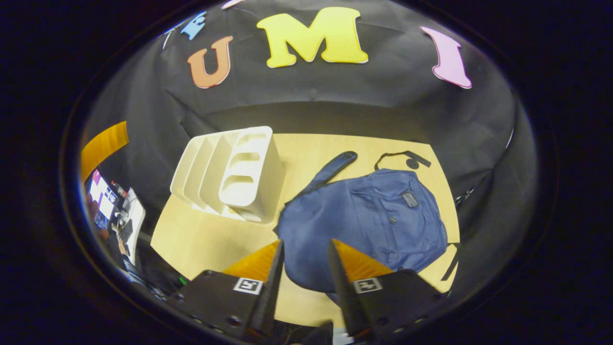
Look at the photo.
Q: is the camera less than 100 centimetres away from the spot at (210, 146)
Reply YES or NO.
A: YES
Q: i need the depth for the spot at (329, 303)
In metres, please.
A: 0.290 metres
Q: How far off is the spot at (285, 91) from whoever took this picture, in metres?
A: 0.510 metres
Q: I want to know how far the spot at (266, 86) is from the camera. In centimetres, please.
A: 50.2 centimetres
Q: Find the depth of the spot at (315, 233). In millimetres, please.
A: 366 millimetres
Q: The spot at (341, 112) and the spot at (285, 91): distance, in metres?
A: 0.237 metres
